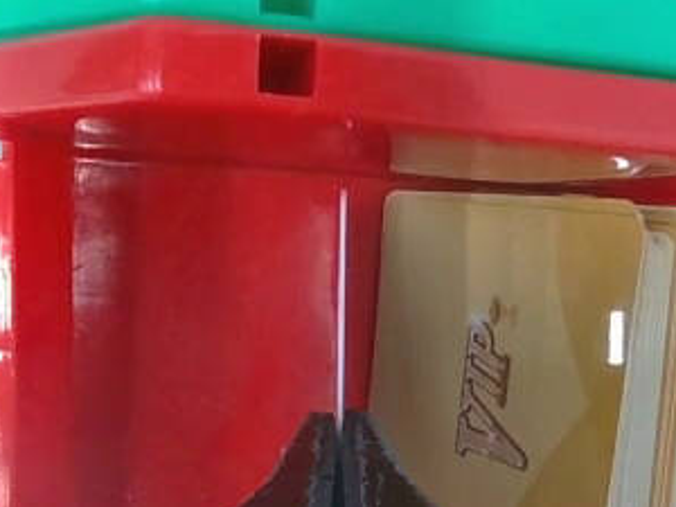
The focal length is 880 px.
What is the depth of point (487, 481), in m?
0.180
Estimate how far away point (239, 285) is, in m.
0.183
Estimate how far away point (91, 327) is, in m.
0.176
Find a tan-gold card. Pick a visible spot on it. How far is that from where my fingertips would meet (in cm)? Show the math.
Where the fingertips would meet: pixel (339, 437), depth: about 14.9 cm
Tan-gold card: pixel (508, 294), depth: about 17.4 cm
Forward = object depth - fingertip depth = 17.4 - 14.9 = 2.5 cm
Right of the fingertips: about 3.3 cm
Down from the fingertips: about -2.5 cm
Straight-line distance = sqrt(forward^2 + right^2 + down^2) = sqrt(2.5^2 + 3.3^2 + (-2.5)^2) = 4.8 cm
